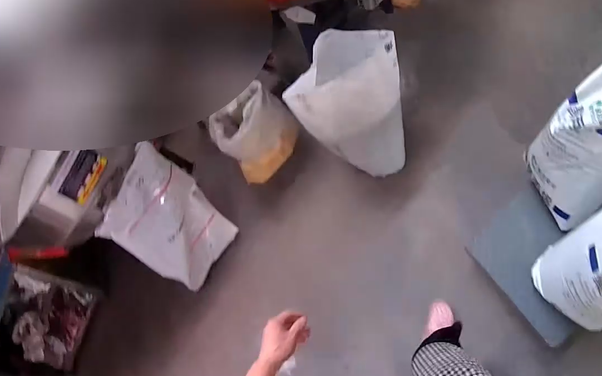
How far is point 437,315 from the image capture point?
3.775 feet

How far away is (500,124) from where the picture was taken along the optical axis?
146.6 cm

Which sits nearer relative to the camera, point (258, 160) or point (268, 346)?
point (268, 346)

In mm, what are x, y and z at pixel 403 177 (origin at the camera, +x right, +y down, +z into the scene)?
(445, -51, 1459)

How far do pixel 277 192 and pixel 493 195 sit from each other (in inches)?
38.91

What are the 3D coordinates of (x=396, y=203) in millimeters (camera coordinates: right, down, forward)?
(397, 62, 1385)

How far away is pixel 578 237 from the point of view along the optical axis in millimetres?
767

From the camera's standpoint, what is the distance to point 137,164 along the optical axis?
48.73 inches

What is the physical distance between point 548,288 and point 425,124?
1018 mm

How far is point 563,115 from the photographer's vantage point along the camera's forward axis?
85.2cm

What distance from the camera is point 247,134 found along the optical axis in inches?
57.27

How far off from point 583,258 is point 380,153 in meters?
0.824

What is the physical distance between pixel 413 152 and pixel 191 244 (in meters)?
1.122

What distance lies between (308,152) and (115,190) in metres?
0.903

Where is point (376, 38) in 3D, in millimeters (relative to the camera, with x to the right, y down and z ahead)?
(237, -542, 1119)

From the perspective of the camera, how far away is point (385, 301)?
1.275 meters

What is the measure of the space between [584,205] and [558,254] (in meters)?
0.200

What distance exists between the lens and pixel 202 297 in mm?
1599

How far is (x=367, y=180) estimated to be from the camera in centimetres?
148.0
